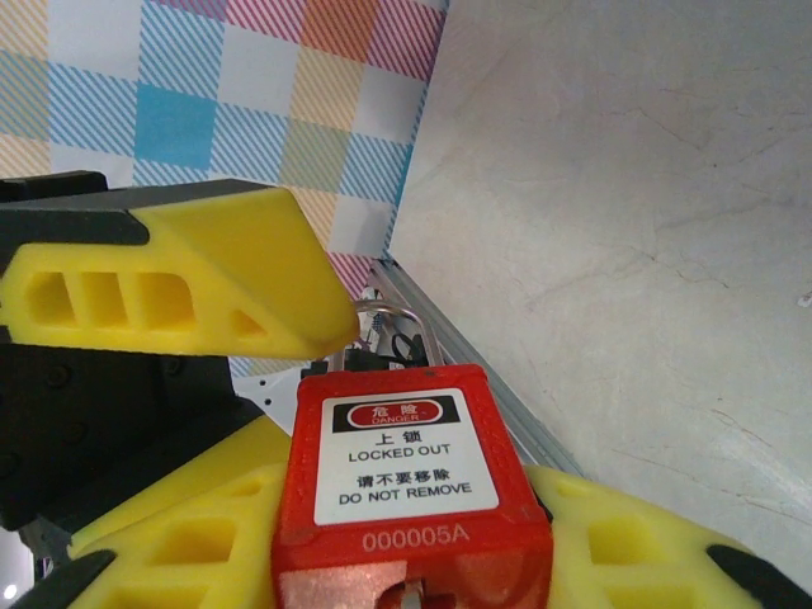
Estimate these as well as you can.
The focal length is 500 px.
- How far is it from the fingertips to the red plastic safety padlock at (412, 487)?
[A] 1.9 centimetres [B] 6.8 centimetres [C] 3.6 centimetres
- A
